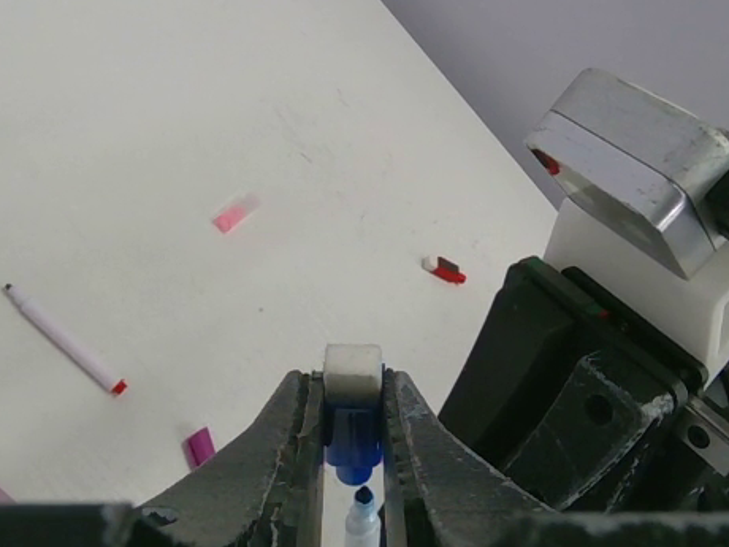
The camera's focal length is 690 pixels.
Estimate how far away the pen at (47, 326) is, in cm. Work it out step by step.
Physical size ≈ 8.6 cm
Endpoints: (3, 288), (122, 391)
Apparent size = sqrt((122 - 3)^2 + (391 - 288)^2) = 157 px
Depth = focal length * physical size / apparent size = 690 * 8.6 / 157 = 37.8 cm
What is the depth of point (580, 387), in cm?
17.4
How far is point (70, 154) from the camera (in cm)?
44.6
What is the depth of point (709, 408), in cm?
17.9
